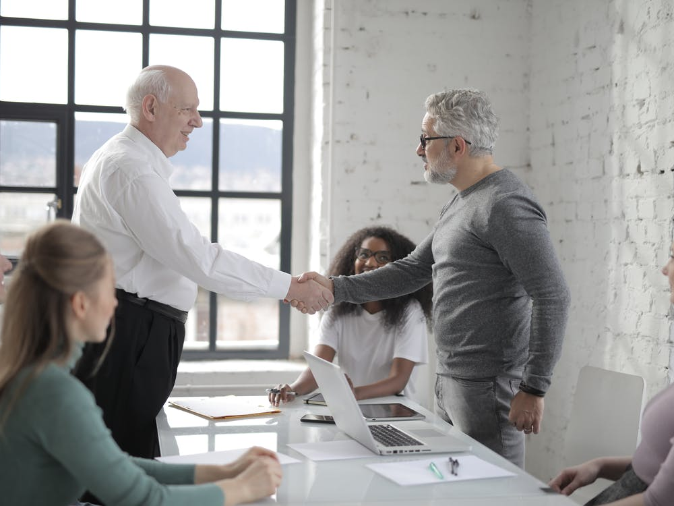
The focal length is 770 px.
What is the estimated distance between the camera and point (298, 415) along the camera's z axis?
7.26 ft

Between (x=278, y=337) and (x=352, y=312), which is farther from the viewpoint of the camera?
(x=278, y=337)

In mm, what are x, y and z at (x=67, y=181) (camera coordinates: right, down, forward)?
(-1287, -339, 3666)

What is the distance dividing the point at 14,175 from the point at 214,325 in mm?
1195

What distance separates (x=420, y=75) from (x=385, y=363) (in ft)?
4.87

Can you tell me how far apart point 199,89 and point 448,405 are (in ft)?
7.26

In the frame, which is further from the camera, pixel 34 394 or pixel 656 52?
pixel 656 52

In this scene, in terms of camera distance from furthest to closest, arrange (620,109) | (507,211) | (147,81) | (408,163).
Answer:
(408,163) > (620,109) > (147,81) > (507,211)

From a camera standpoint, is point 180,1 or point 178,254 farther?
point 180,1

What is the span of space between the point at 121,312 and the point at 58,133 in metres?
1.68

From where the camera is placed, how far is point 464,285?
222cm

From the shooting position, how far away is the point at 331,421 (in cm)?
212

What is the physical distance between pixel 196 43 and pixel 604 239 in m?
2.14

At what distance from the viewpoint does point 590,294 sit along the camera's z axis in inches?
127

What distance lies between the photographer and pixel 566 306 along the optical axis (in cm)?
208

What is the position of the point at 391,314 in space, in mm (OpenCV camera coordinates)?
(209, 232, 2941)

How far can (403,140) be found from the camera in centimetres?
366

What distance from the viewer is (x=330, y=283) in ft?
9.12

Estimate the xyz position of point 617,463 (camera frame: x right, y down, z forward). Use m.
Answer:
(0.65, 0.48, 1.79)

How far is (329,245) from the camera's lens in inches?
141

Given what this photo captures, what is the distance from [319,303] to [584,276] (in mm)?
1230

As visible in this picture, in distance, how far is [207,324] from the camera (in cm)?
391

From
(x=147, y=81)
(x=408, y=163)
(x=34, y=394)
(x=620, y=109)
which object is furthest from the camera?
(x=408, y=163)
